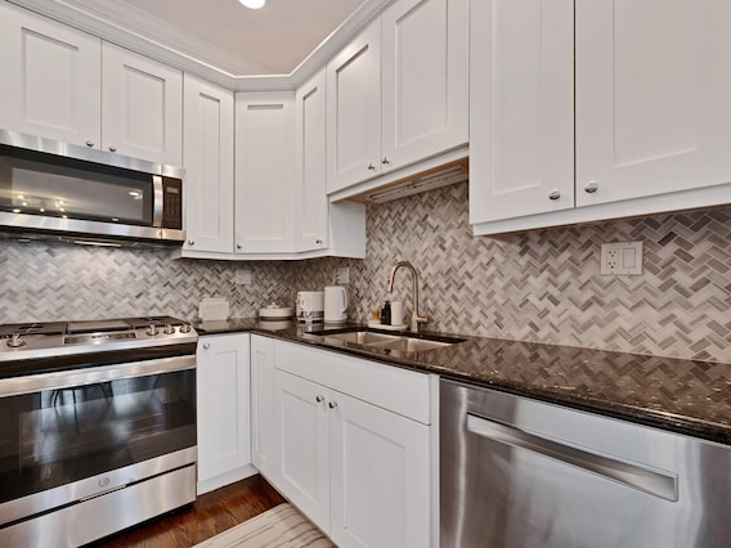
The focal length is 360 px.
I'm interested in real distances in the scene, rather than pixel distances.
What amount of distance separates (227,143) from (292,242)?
2.54 ft

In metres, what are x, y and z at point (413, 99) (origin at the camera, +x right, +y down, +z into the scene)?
(0.21, -0.76, 1.57)

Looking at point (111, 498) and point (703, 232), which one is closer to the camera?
point (703, 232)

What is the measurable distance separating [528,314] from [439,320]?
46cm

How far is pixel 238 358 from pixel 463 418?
1.48 meters

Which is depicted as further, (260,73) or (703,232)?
(260,73)

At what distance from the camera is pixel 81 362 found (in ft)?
5.13

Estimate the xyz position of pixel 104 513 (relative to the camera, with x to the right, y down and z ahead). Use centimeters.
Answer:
(-118, 108, 163)

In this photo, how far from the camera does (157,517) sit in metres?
1.84

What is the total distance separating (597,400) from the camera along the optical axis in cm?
76

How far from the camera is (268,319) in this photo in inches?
104

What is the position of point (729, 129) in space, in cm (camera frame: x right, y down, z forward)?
(84, -33, 83)

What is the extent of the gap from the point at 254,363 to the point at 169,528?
86cm

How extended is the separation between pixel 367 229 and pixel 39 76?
181 centimetres

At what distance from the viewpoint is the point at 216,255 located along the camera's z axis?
234cm

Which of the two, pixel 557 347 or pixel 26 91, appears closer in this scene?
pixel 557 347

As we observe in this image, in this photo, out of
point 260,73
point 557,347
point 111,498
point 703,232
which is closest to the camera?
point 703,232

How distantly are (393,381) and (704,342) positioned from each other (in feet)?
3.11

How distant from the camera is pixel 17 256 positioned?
6.35 ft

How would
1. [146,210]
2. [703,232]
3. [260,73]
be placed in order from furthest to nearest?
1. [260,73]
2. [146,210]
3. [703,232]

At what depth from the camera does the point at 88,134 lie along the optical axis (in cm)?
187

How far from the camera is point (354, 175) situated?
1906 millimetres

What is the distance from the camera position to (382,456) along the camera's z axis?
1268 mm
